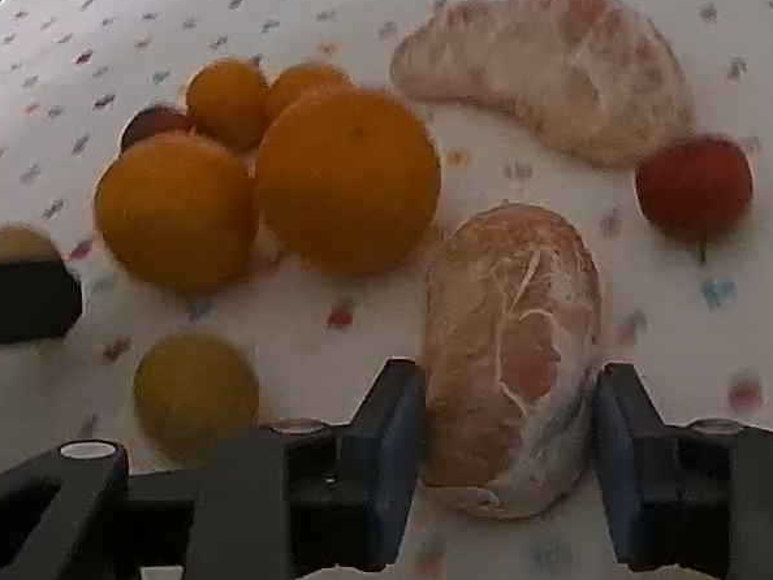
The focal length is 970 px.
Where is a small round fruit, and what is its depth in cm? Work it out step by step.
Location: (173, 206)
Endpoints: (175, 134), (175, 291)
Size in the image = 291 - 134 = 157 px
Actual size: about 3.7 cm
Depth = focal length * actual size / size in the image = 970 * 3.7 / 157 = 22.9 cm
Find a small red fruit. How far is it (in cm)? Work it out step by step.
Location: (694, 189)
Endpoints: (650, 222), (746, 156)
Size in the image = sqrt((746 - 650)^2 + (222 - 156)^2) = 116 px
Actual size: about 2.4 cm
Depth = focal length * actual size / size in the image = 970 * 2.4 / 116 = 20.1 cm
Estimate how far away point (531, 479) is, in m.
0.131
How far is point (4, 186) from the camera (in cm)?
28.6
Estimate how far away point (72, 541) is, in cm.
7.0
